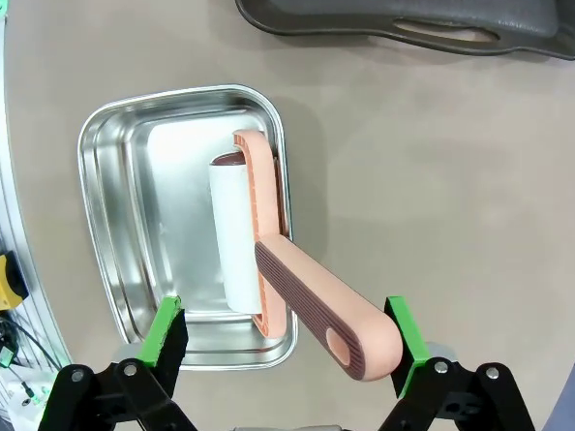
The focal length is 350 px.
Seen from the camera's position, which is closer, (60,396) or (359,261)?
(60,396)

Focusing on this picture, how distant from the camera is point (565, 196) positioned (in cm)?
24.8

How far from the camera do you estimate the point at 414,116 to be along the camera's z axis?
235 mm

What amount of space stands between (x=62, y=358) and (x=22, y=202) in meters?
0.377

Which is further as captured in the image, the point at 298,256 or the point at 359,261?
the point at 359,261

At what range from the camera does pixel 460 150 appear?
241 mm

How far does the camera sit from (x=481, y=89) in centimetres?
22.7

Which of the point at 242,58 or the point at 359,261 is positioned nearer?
the point at 242,58

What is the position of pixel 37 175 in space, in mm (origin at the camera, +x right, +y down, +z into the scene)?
(-215, -35, 248)

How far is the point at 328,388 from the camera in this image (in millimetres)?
303

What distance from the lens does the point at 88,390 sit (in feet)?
0.258

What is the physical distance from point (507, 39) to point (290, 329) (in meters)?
0.259

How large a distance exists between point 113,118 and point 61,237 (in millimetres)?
136

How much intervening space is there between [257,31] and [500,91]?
18.9 cm

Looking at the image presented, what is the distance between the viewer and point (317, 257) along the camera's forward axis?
265mm

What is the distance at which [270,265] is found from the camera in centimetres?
17.5

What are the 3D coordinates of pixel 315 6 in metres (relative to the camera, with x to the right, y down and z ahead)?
(0.018, -0.142, 0.209)

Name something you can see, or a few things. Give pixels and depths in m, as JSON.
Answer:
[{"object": "dark tray", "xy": [317, 4], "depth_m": 0.209}]
